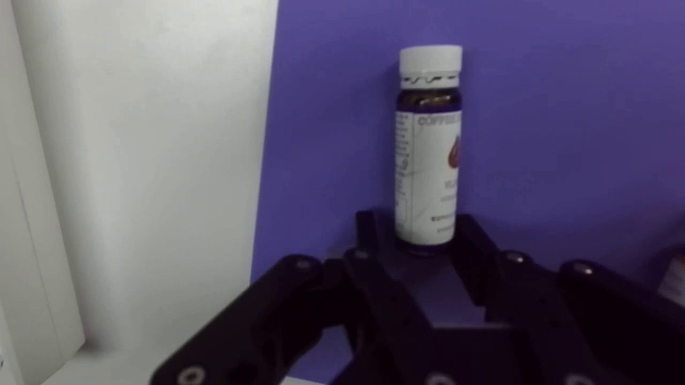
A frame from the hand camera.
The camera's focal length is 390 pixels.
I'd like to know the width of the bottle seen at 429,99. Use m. Approx. 0.023 metres
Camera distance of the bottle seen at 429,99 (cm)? Approx. 13.7 centimetres
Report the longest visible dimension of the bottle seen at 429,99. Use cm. Approx. 7.8 centimetres
